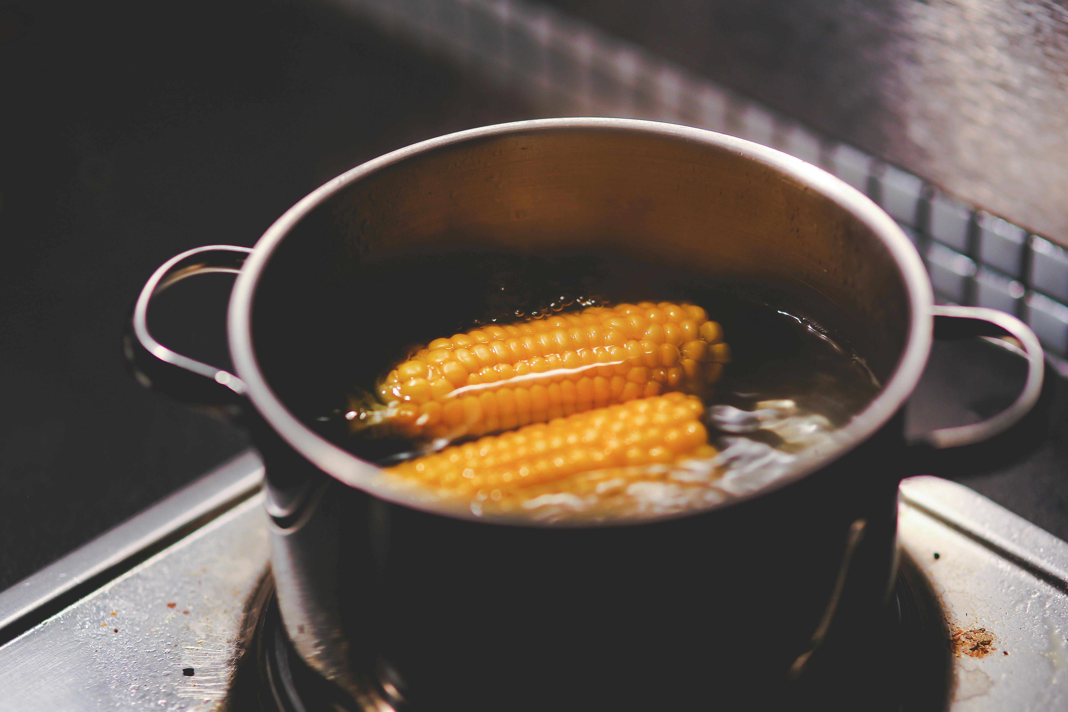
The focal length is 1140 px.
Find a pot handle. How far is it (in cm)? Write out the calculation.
Pixel: (172, 362)
Opposite edges: (181, 400), (187, 251)
Apparent size = √((187 - 181)² + (400 - 251)²) = 149 px
Real size ≈ 4.6 cm
Depth = focal length × real size / apparent size = 1140 × 4.6 / 149 = 35.2 cm
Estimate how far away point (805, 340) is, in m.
0.466
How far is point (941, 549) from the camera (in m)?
0.434
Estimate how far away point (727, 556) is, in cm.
30.2
